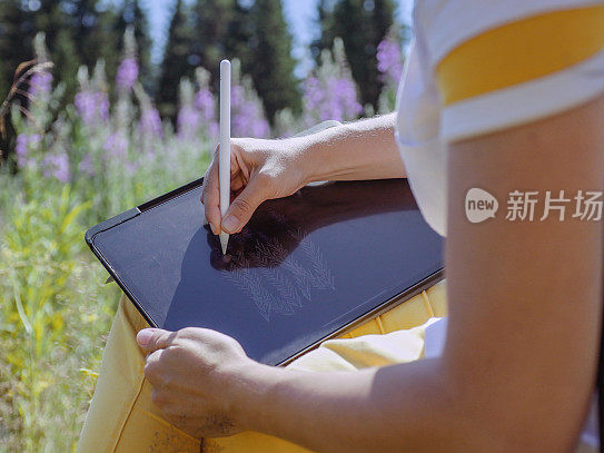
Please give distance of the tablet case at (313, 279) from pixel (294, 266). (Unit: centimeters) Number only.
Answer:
2.4
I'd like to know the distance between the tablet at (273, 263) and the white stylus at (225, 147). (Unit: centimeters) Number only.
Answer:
10.1
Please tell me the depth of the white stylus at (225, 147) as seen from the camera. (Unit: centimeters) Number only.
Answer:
75.3
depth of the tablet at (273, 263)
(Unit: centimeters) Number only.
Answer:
75.1
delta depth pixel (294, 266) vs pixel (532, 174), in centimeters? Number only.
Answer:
29.8
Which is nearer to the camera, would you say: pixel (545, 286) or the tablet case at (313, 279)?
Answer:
pixel (545, 286)
